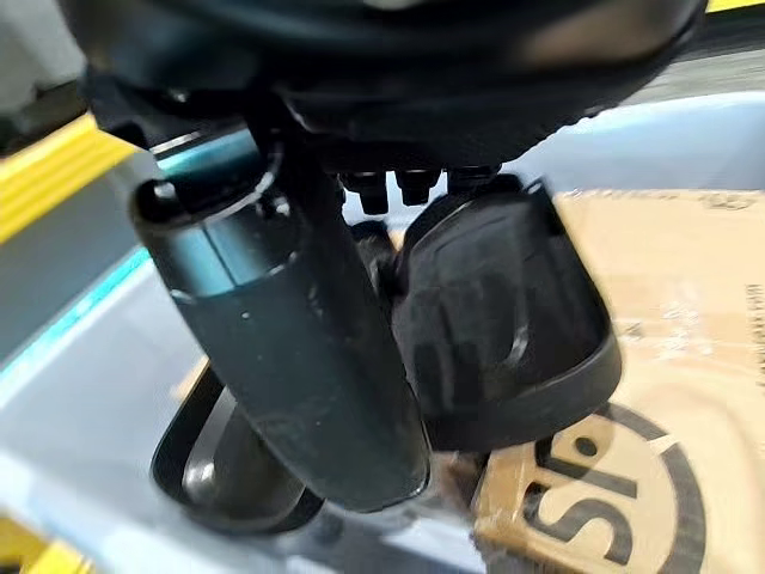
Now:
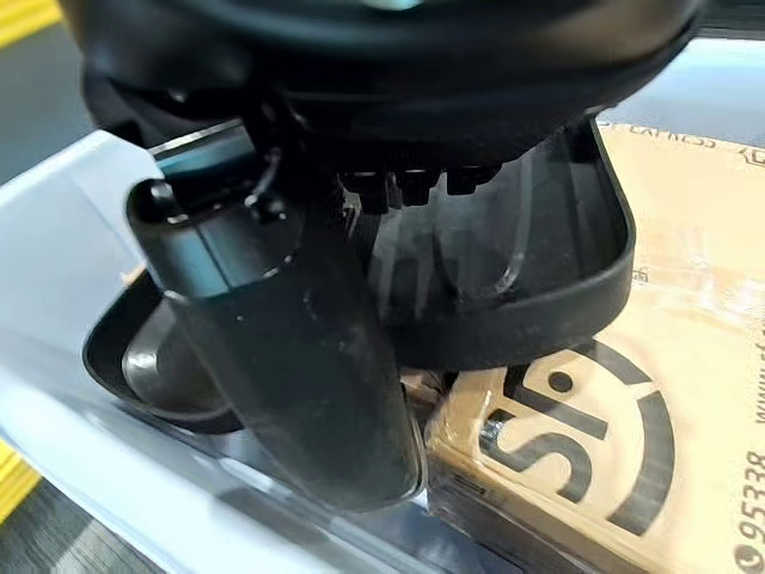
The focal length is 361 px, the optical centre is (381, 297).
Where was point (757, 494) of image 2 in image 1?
out of view
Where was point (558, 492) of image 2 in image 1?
[606, 557]
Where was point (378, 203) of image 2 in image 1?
on the gripper
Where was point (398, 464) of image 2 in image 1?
on the gripper
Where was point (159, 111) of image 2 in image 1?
on the gripper
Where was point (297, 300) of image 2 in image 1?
on the gripper
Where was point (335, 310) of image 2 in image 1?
on the gripper
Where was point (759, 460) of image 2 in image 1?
out of view
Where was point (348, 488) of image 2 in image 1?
on the gripper
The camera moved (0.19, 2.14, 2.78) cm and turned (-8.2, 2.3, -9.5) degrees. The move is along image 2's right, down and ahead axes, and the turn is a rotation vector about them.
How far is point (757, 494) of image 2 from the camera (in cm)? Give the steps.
Same point in image 1: out of view, so can't triangulate
Depth by eye: about 10.5 cm
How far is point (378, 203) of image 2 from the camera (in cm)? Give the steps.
Same point in image 1: it moves with the camera, so can't triangulate
Depth by eye: about 10.8 cm
